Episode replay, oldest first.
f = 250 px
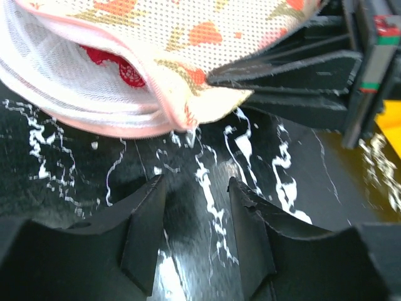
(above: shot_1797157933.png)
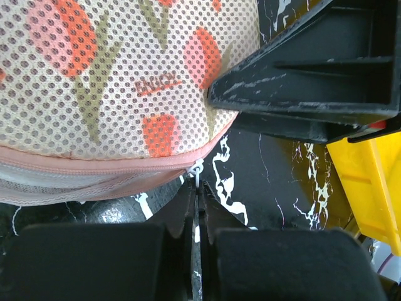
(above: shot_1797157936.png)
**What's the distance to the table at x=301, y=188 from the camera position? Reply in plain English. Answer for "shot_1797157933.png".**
229mm from the camera.

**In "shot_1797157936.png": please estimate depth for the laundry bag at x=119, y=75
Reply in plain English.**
99mm from the camera.

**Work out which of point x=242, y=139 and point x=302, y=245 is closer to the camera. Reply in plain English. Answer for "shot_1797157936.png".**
Going with point x=302, y=245.

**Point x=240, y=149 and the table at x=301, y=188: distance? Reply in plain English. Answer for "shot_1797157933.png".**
I'd say 71mm.

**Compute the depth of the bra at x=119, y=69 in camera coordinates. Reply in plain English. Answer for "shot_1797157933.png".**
It's about 140mm away.

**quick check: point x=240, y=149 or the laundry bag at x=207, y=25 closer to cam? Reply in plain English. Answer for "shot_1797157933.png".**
Going with the laundry bag at x=207, y=25.

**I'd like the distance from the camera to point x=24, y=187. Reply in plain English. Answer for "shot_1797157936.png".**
I'd say 105mm.

